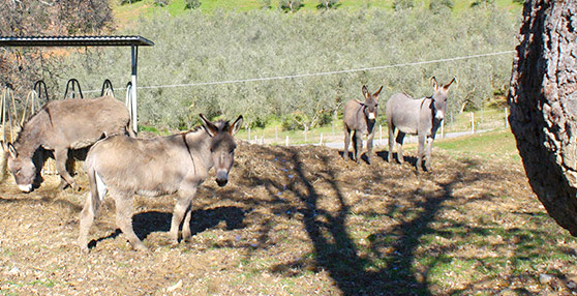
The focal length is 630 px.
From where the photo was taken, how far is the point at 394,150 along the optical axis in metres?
18.8

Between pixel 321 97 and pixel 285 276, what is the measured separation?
85.5 feet

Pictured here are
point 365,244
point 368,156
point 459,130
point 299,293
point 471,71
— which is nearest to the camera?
point 299,293

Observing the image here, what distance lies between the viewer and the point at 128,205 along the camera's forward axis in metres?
7.67

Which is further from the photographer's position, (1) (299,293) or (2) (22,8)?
(2) (22,8)

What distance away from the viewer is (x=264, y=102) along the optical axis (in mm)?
33033

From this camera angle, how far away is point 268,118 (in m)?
34.0

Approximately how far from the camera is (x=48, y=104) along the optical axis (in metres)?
10.6

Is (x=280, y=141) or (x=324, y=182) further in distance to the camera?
(x=280, y=141)

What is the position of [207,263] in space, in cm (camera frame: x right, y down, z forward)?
(-97, 138, 754)

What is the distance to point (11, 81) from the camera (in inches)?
677

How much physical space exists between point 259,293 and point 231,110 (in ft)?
85.7

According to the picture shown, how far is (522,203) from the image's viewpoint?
36.9 ft

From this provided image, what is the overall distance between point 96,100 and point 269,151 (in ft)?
15.6

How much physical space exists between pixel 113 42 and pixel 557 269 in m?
7.72

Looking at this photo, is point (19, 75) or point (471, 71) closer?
point (19, 75)

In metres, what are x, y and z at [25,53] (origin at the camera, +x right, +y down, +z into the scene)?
(-7.60, -2.73, 17.69)

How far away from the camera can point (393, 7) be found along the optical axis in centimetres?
5375

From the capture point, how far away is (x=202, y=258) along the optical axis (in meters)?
7.69

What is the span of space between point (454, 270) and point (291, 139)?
21.7m

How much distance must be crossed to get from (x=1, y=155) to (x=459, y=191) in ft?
27.5

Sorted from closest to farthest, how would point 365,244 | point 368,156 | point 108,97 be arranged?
1. point 365,244
2. point 108,97
3. point 368,156

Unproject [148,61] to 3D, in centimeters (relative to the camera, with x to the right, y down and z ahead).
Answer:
(-894, -550, 3947)
